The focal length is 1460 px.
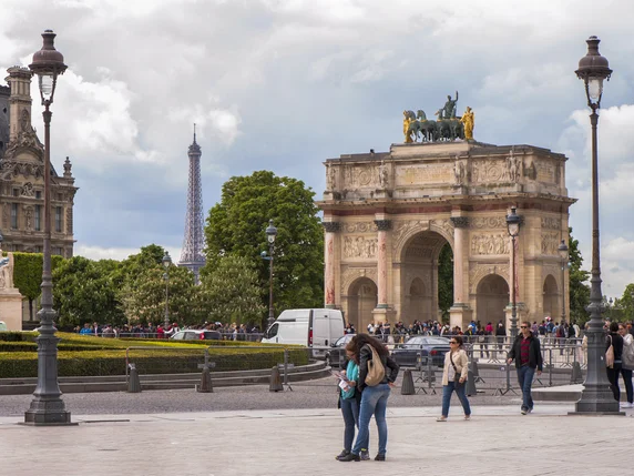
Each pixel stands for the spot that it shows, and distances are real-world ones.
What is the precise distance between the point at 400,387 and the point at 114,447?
71.1ft

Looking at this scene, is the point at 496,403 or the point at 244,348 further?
the point at 244,348

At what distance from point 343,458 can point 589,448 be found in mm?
3874

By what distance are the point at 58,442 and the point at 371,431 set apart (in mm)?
5521

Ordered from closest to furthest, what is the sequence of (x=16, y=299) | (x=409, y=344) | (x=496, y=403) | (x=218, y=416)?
(x=218, y=416) < (x=496, y=403) < (x=409, y=344) < (x=16, y=299)

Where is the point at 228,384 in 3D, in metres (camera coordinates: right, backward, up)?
(-2.49, -41.15, -4.13)

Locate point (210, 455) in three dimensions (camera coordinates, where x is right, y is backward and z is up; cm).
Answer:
(-148, -2021, -301)

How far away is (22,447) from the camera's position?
69.9 ft

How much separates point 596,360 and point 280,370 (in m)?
15.9

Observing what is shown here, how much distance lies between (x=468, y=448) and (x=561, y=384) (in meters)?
22.9

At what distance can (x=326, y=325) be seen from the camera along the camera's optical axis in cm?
6247

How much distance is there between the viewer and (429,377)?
135 ft

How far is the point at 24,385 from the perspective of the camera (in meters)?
36.0

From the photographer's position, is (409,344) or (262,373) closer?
(262,373)

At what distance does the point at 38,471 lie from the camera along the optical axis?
18.0 m

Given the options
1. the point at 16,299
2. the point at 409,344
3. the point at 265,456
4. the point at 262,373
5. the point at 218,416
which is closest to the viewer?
the point at 265,456

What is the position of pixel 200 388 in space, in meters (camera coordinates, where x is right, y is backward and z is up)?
(-3.08, -38.40, -3.97)

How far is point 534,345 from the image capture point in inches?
1199

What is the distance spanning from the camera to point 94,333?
261ft

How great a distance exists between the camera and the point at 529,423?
87.9 feet

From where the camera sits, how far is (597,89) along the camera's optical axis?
30.8 meters

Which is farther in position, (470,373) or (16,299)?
(16,299)

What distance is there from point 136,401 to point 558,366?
1738cm
